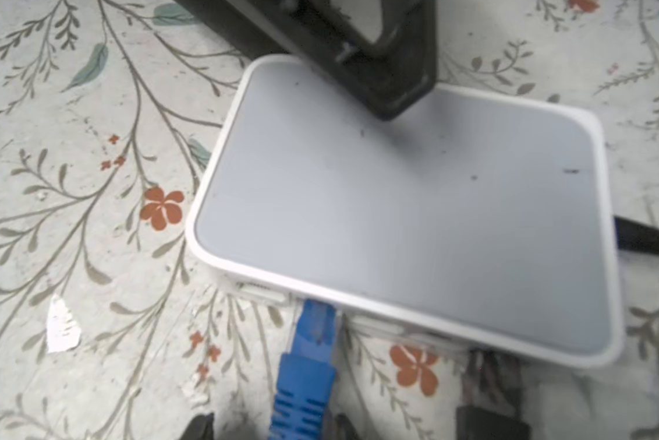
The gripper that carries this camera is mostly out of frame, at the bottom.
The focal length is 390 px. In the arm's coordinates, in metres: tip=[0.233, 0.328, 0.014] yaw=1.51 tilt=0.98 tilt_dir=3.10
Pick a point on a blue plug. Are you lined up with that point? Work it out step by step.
Blue plug: pixel (304, 373)
Going straight down, the gripper lands at: (267, 435)
Gap right in the picture ≈ 0.008 m
Gap up in the picture ≈ 0.012 m
Picture right, in the arm's axes = (cos(yaw), sin(yaw)) = (cos(1.51), sin(1.51)) = (0.061, 0.998)
Picture up, in the arm's axes = (-sin(yaw), cos(yaw)) = (-0.998, 0.061)
Move = gap right · picture right + gap up · picture up = 0.008 · (0.061, 0.998) + 0.012 · (-0.998, 0.061) = (-0.011, 0.009) m
New position = tip + move = (0.233, 0.328) + (-0.011, 0.009) = (0.222, 0.337) m
Length of the move = √((-0.011)² + 0.009²) = 0.014 m
Lined up (within 0.02 m)? 0.014 < 0.02, so yes
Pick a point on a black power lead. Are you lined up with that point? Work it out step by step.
Black power lead: pixel (651, 242)
Going straight down, the gripper lands at: (267, 435)
Gap right in the picture ≈ 0.108 m
Gap up in the picture ≈ 0.045 m
Picture right, in the arm's axes = (cos(yaw), sin(yaw)) = (cos(1.51), sin(1.51)) = (0.061, 0.998)
Picture up, in the arm's axes = (-sin(yaw), cos(yaw)) = (-0.998, 0.061)
Move = gap right · picture right + gap up · picture up = 0.108 · (0.061, 0.998) + 0.045 · (-0.998, 0.061) = (-0.038, 0.111) m
New position = tip + move = (0.233, 0.328) + (-0.038, 0.111) = (0.195, 0.439) m
Length of the move = √((-0.038)² + 0.111²) = 0.117 m
Lined up (within 0.02 m)? 0.117 ≥ 0.02, so no
